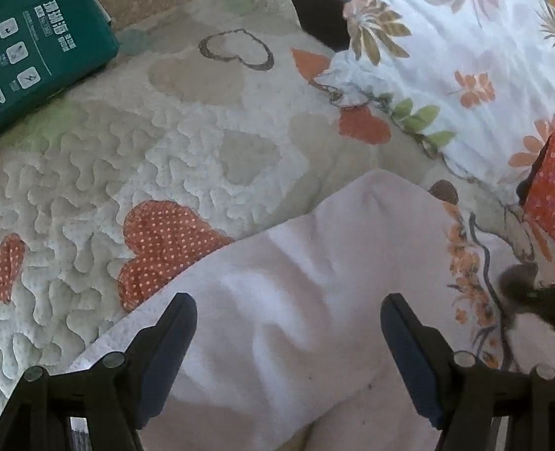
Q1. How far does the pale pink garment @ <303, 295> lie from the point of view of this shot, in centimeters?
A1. That's 23.4 centimeters.

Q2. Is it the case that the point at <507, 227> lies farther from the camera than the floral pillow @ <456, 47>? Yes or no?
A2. Yes

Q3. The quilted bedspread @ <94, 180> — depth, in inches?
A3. That's 8.0 inches.

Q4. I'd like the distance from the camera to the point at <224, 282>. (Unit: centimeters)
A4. It's roughly 20.8 centimeters from the lens.

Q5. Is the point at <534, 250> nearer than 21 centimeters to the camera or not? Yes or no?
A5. No

